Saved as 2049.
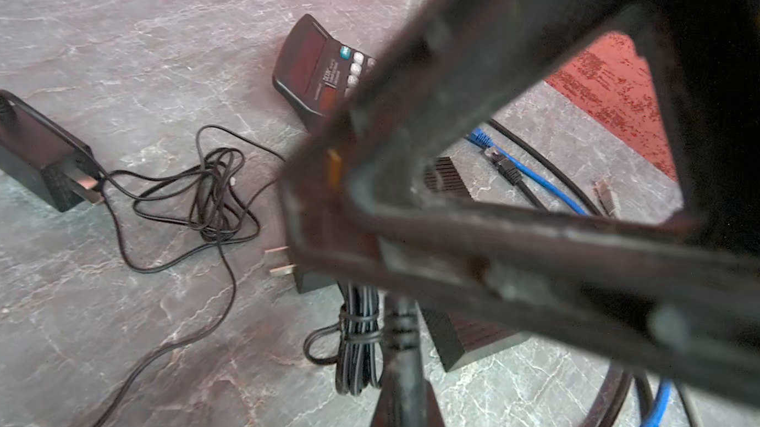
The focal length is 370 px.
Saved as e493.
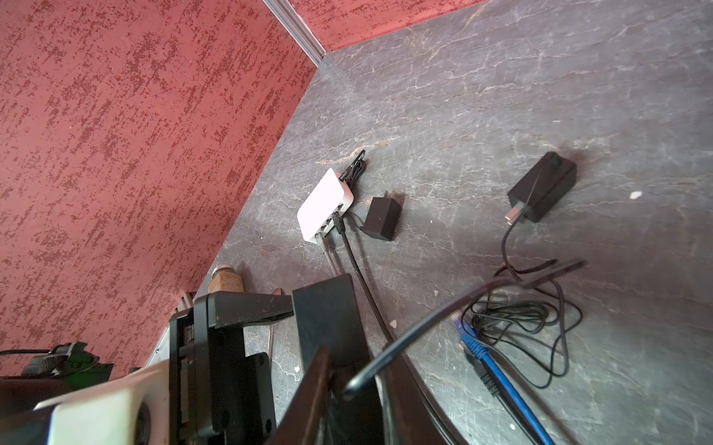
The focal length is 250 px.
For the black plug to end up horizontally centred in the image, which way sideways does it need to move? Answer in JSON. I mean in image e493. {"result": "left"}
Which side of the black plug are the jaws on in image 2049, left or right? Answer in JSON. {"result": "right"}
